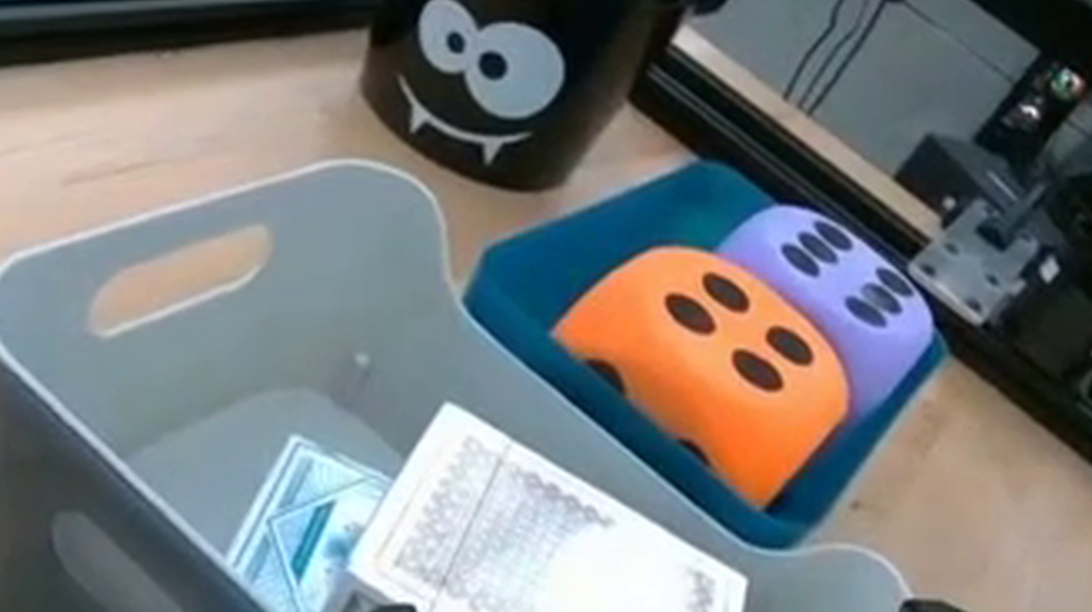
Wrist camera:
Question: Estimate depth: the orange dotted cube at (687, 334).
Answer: 31.0 cm

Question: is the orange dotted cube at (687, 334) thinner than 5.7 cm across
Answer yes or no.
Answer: No

